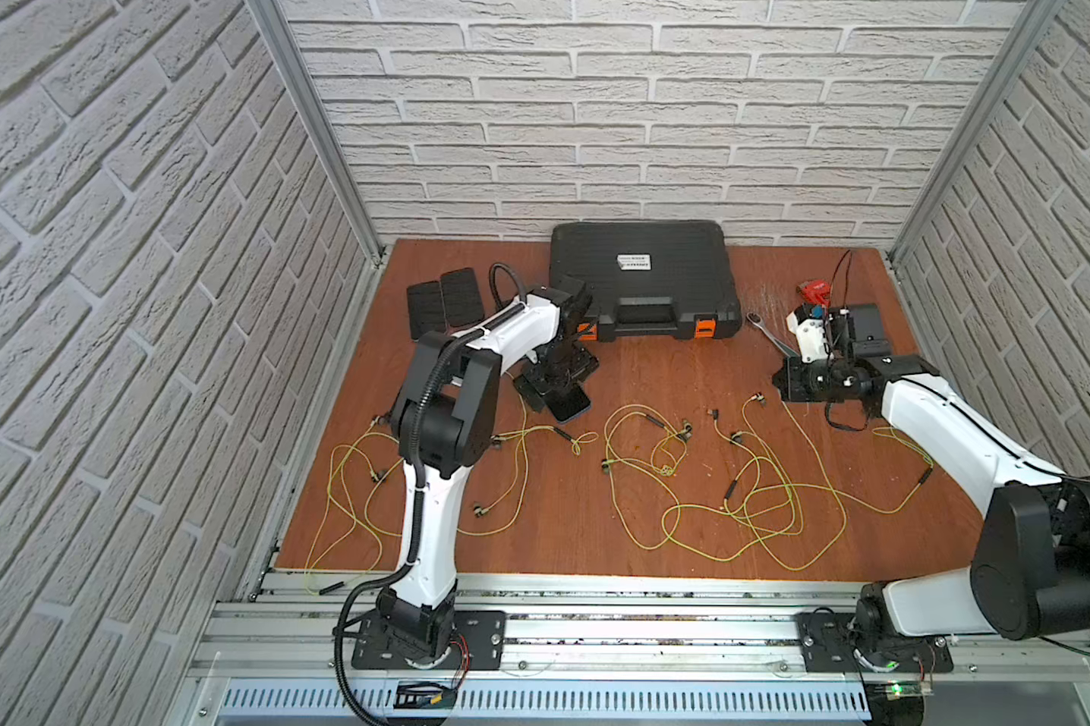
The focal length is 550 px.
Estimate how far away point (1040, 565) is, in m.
0.43
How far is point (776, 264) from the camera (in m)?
1.22
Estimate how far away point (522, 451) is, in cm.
93.5
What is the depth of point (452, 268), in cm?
118.6
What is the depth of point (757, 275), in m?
1.20
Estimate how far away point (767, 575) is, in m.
0.81
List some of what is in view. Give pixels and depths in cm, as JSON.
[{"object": "purple-edged smartphone", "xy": [426, 303], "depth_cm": 113.2}, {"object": "black plastic tool case", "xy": [634, 271], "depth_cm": 109.9}, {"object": "black smartphone", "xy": [461, 305], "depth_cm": 115.1}]
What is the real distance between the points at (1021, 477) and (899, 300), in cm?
77.4
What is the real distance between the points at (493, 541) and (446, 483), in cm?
31.2
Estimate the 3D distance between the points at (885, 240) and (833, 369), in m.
0.64
